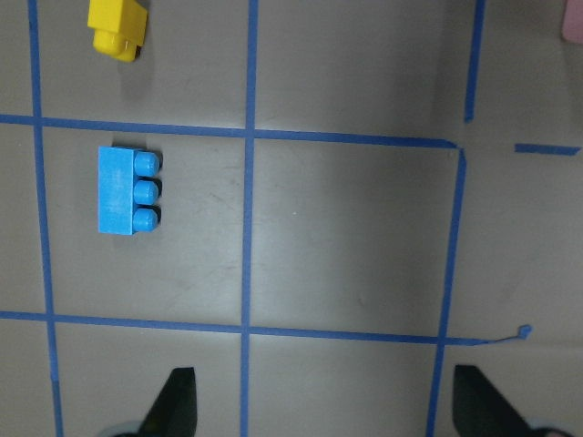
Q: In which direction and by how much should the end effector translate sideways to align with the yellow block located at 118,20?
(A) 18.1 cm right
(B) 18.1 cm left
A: B
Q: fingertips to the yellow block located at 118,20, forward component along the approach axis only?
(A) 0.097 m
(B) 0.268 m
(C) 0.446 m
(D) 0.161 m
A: B
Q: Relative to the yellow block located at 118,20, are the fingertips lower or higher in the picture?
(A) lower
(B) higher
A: A
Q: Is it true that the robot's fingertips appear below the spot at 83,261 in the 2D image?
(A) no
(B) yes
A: B
